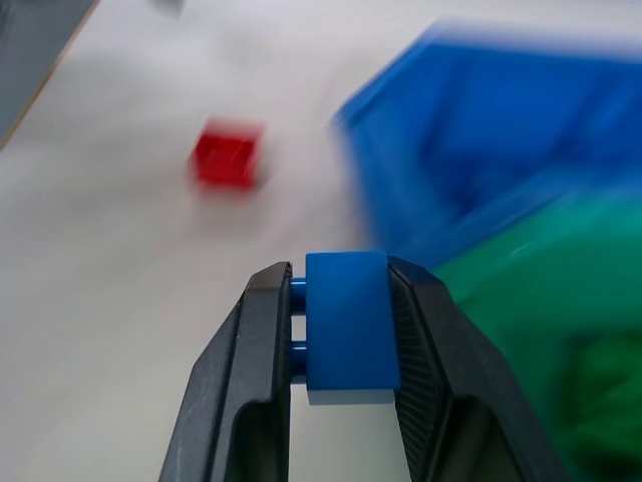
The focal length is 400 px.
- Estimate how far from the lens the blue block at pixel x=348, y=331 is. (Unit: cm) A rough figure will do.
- around 8 cm
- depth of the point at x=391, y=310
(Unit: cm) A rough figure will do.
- around 8 cm
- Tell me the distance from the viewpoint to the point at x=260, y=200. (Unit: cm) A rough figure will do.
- around 22 cm
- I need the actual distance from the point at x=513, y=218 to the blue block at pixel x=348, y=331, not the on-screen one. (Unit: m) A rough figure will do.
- around 0.07 m
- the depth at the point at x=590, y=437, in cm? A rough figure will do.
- around 15 cm
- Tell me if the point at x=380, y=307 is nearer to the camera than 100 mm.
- yes
